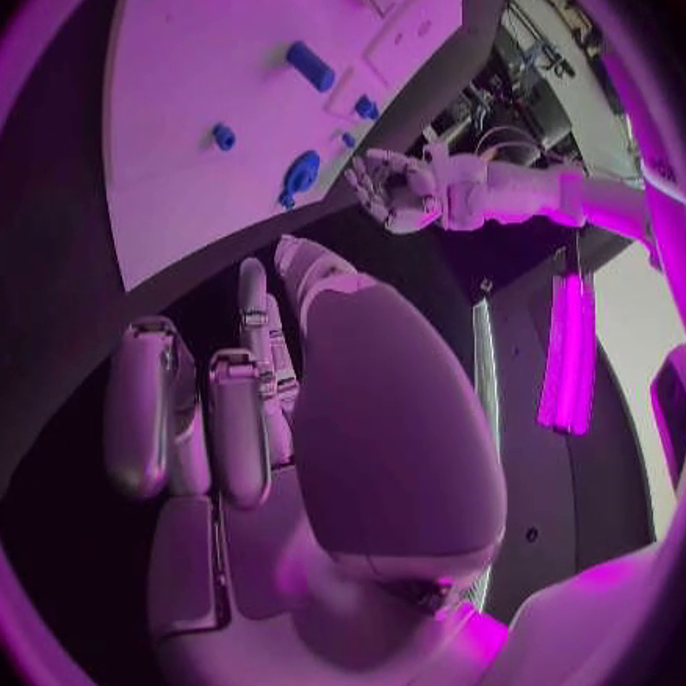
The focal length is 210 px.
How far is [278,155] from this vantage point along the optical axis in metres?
0.203

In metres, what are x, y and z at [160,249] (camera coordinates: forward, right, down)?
(0.153, -0.181, -0.074)

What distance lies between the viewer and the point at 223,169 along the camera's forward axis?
0.154m

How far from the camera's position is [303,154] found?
23.8 cm

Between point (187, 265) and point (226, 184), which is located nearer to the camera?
point (226, 184)

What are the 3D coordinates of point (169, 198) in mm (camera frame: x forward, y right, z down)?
(123, -143, -97)

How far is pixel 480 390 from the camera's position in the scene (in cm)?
227.2

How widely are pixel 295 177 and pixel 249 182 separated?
0.253 ft

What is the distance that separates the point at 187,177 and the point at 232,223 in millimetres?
112

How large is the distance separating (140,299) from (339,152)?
0.351m

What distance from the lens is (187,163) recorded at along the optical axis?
11.4 cm

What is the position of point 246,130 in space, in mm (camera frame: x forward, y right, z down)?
(139, -84, -152)

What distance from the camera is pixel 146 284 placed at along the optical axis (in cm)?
17.2

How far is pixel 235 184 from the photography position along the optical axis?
0.184m

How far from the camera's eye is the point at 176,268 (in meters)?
0.209

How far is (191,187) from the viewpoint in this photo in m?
0.136

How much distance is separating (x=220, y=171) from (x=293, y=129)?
9.2cm

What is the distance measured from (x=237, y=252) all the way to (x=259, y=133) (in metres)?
0.208

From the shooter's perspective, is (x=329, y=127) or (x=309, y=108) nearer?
(x=309, y=108)

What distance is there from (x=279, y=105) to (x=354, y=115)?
14.7cm
